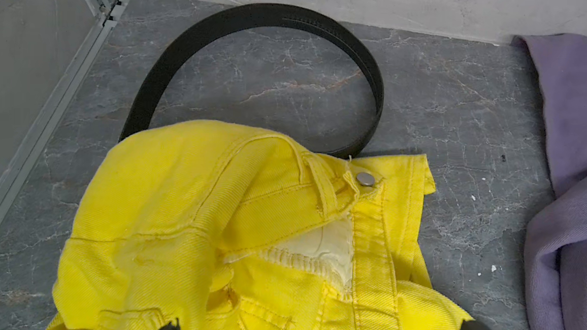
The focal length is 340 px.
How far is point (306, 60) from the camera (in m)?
0.446
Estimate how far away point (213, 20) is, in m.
0.435
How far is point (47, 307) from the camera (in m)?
0.301
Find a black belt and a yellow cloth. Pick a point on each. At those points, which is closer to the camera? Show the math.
Black belt: at (249, 15), depth ≈ 45.3 cm
Yellow cloth: at (232, 234), depth ≈ 23.2 cm
Comparison: 23.2 < 45.3
Closer: yellow cloth
